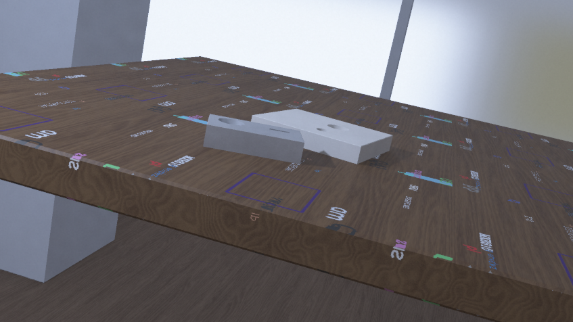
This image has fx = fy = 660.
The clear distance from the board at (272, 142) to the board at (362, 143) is 2 centimetres.
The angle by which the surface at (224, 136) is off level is 90°.
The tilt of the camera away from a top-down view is 77°.
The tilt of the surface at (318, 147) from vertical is 0°.
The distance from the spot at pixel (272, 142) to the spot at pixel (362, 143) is 10 centimetres.
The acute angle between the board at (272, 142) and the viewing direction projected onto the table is 84°.
